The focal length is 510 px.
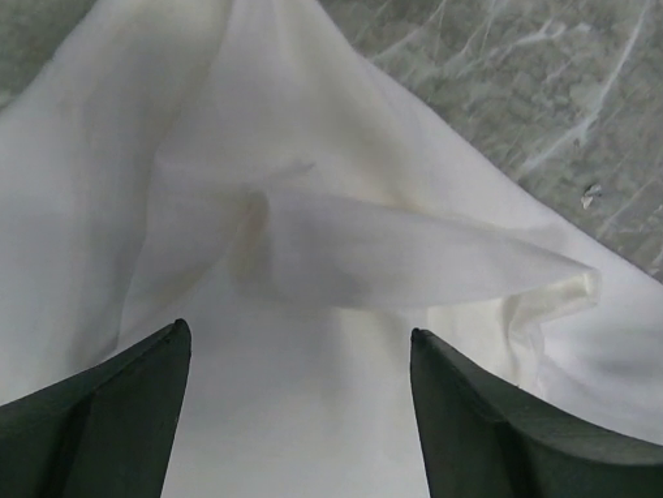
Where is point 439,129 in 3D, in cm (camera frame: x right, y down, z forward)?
(4.5, -4.9, 21.6)

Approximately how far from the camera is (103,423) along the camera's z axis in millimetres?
90

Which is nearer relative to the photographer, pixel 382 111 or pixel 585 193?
pixel 382 111

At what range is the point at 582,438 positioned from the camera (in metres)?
0.07

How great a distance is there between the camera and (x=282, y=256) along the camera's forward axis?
0.659 ft

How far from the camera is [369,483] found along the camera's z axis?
0.27 meters

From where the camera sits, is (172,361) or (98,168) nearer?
(172,361)

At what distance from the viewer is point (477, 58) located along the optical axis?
214 millimetres

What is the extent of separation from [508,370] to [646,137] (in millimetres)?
145

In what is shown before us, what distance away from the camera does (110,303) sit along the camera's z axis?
18.1cm

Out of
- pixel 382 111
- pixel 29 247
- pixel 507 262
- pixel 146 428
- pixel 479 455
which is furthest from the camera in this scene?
pixel 507 262

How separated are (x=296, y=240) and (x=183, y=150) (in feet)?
0.18

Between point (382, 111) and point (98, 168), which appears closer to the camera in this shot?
point (98, 168)

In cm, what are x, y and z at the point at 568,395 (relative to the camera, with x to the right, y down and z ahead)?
(15.4, 9.5, 32.8)

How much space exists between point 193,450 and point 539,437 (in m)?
0.18

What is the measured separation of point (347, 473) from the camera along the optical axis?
26.3 centimetres

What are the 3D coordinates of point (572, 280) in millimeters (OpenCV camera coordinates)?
(134, 18, 286)

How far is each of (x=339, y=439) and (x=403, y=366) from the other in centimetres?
4.9

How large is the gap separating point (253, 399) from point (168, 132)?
0.395 feet

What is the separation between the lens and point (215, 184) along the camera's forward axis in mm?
183

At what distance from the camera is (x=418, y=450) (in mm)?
278

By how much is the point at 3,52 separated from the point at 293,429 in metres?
0.19

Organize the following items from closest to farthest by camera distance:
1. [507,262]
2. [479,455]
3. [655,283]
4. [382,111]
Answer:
1. [479,455]
2. [382,111]
3. [507,262]
4. [655,283]
